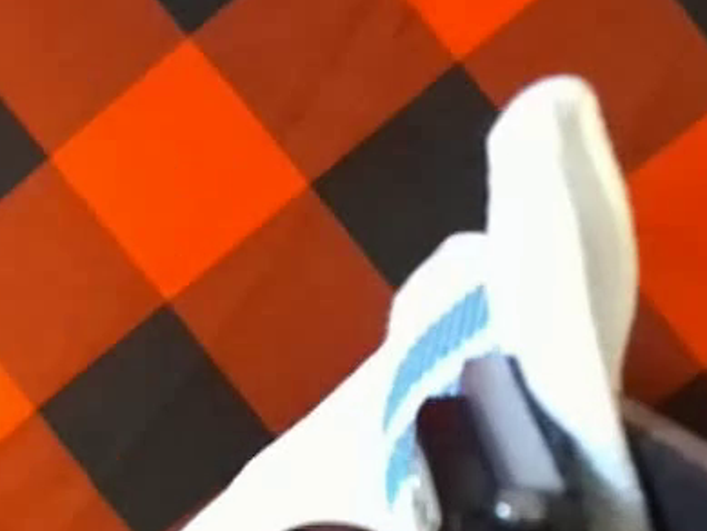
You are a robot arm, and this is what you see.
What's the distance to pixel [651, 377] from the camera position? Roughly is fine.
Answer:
Approx. 11 inches.
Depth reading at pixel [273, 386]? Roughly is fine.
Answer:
Approx. 12 inches.
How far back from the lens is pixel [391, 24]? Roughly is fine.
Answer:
Approx. 11 inches.
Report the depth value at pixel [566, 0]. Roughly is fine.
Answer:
Approx. 11 inches.
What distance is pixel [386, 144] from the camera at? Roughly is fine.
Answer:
Approx. 11 inches.
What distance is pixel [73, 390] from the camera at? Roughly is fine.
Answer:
Approx. 12 inches.
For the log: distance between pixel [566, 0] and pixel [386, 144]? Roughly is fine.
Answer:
Approx. 2 inches.
